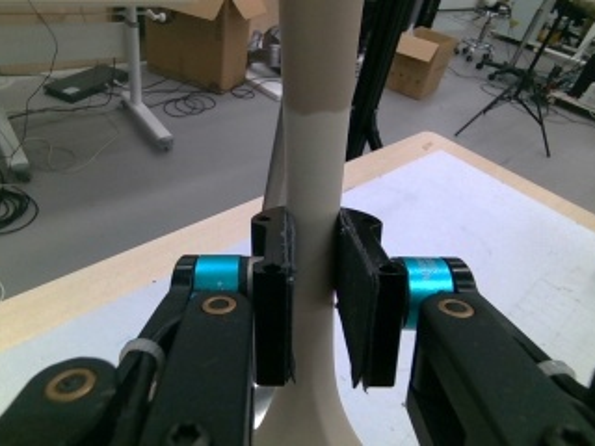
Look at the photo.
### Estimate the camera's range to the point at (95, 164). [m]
1.59m

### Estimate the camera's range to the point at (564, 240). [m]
0.62m

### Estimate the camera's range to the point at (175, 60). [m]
2.31m

